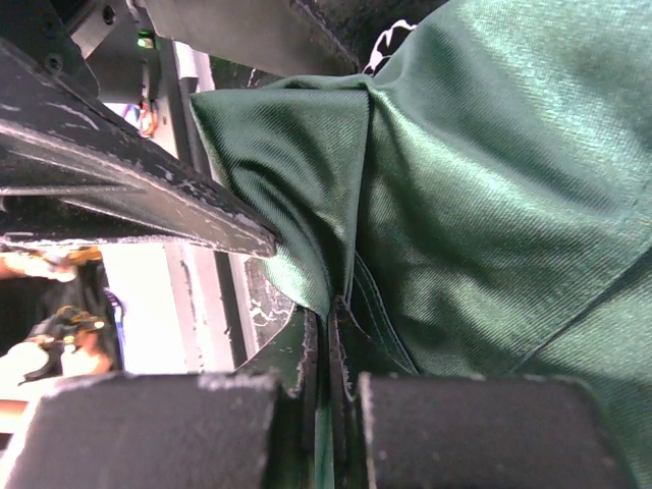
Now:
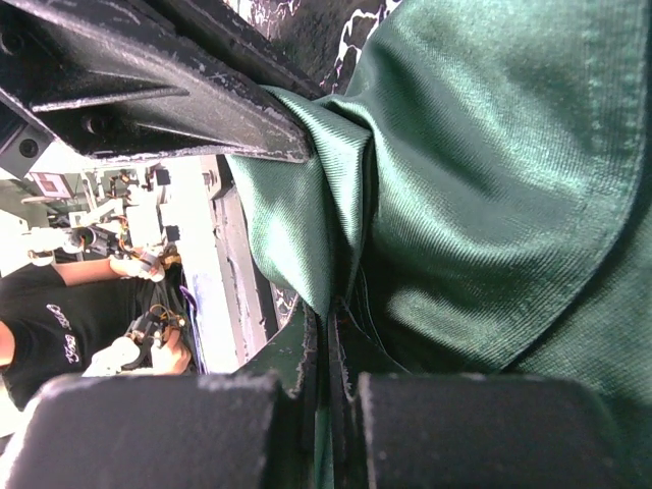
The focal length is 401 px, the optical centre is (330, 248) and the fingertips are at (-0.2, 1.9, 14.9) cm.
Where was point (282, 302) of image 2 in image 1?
[259, 311]
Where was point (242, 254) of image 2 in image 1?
[203, 259]
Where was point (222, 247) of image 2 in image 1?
[174, 249]
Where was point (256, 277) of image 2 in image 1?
[221, 284]
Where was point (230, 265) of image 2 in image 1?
[184, 269]
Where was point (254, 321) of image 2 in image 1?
[214, 330]
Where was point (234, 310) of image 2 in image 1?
[187, 317]
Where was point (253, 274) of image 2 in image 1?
[217, 281]
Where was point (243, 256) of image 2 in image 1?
[205, 261]
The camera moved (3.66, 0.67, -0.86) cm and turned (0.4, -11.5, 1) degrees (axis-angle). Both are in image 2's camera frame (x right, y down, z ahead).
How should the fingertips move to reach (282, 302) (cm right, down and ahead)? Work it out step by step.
In image 1: (259, 311)
Lens distortion: small
Corrected for the turn = (259, 311) rotated by (-0.4, 11.5, -1) degrees = (341, 313)
Shift in x = 341 − 282 = 59 px
Pixels from centre = 341 − 330 = 11 px
Depth = (focal length × move right − pixels from centre × move ahead) / shift = (401 × 3.66 − 11 × (-0.86)) / 59 = (1467.66 − (-9.46)) / 59 = 1477.12 / 59 = 25.0 cm
Right of the camera = (x − centre x) × depth / focal length = (282 − 330) × 25.0 / 401 = -3.0 cm
Down from the camera = (y − centre y) × depth / focal length = (302 − 248) × 25.0 / 401 = 3.4 cm
From the fingertips = (right, down, depth) − fingertips = (-3.0, 3.4, 25.0) − (-0.2, 1.9, 14.9) = (-2.8, 1.5, 10.1) cm
Between the fingers? no
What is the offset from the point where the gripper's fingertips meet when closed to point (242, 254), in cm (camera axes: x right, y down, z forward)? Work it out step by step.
In image 1: (203, 259)
Lens distortion: small
Corrected for the turn = (203, 259) rotated by (-0.4, 11.5, -1) degrees = (288, 263)
Shift in x = 288 − 242 = 46 px
Pixels from centre = 288 − 330 = -42 px
Depth = (focal length × move right − pixels from centre × move ahead) / shift = (401 × 3.66 − (-42) × (-0.86)) / 46 = (1467.66 − 36.12) / 46 = 1431.54 / 46 = 31.1 cm
Right of the camera = (x − centre x) × depth / focal length = (242 − 330) × 31.1 / 401 = -6.8 cm
Down from the camera = (y − centre y) × depth / focal length = (254 − 248) × 31.1 / 401 = 0.5 cm
From the fingertips = (right, down, depth) − fingertips = (-6.8, 0.5, 31.1) − (-0.2, 1.9, 14.9) = (-6.6, -1.4, 16.2) cm
Between the fingers? no
